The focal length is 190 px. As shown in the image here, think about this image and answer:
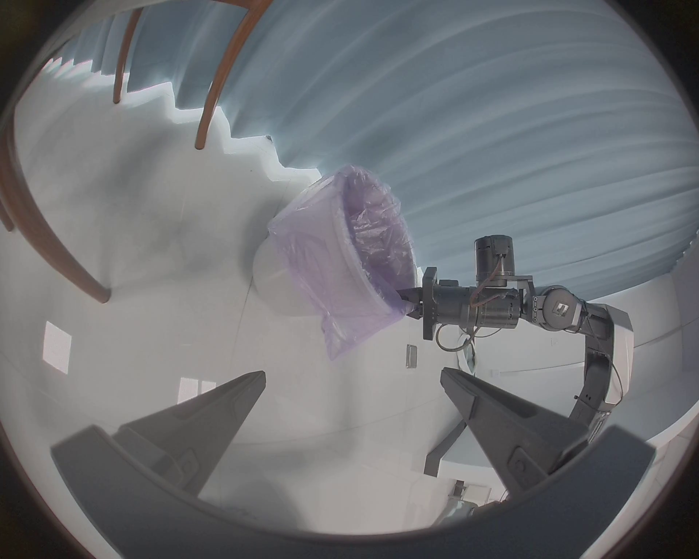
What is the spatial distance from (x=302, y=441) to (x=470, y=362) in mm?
1874

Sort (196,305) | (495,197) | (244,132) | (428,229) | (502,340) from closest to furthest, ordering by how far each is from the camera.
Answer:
(196,305) → (244,132) → (495,197) → (428,229) → (502,340)

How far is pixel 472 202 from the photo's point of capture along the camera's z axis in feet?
1.909

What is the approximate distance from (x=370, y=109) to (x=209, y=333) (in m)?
0.657

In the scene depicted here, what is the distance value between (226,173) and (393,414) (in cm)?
106.7

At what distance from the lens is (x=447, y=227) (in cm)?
71.5

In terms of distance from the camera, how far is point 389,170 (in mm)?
542

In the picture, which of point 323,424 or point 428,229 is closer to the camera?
point 323,424

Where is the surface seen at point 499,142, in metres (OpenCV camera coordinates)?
(0.439, -0.403, 0.380)

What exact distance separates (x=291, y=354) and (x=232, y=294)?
0.217 metres

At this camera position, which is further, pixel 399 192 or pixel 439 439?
pixel 439 439

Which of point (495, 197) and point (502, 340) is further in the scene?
point (502, 340)

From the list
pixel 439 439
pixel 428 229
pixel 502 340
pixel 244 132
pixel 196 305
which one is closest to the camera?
pixel 196 305

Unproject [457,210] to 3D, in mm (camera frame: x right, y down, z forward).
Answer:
(412, -264, 635)

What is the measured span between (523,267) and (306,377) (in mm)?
1182

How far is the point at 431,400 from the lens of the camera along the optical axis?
100.1cm

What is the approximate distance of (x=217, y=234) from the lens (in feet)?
1.313

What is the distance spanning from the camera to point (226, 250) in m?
0.414

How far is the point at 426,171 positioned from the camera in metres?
0.551

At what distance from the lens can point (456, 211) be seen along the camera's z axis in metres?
0.638

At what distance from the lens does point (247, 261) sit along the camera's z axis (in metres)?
0.449

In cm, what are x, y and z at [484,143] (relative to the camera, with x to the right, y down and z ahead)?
(39.6, -40.0, 40.1)

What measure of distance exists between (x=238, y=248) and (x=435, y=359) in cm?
125.8
